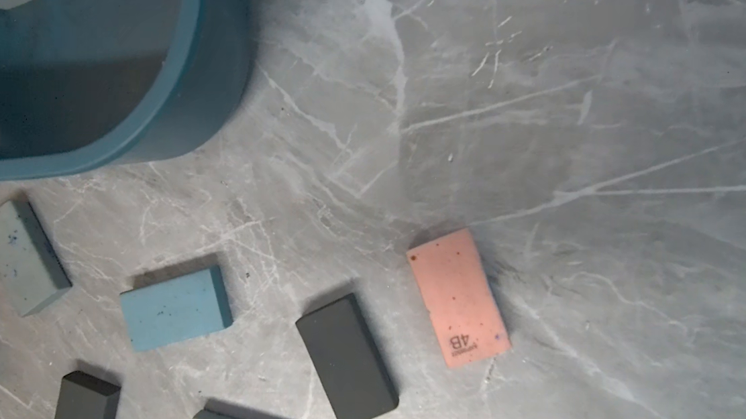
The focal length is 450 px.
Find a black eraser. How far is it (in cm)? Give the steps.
Location: (343, 353)
Opposite edges: (318, 375), (376, 349)
Size in pixels = sqrt((376 - 318)**2 + (375 - 349)**2) = 64 px
Actual size ~ 2.5 cm
Distance from the camera = focal length * actual size / size in pixels = 450 * 2.5 / 64 = 17.6 cm
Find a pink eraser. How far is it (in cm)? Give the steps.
Location: (451, 281)
Opposite edges: (436, 239), (480, 358)
Size in pixels = sqrt((480 - 436)**2 + (358 - 239)**2) = 127 px
Actual size ~ 4.4 cm
Distance from the camera = focal length * actual size / size in pixels = 450 * 4.4 / 127 = 15.6 cm
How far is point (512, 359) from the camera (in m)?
0.17
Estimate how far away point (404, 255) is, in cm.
17.9
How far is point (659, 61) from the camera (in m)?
0.16
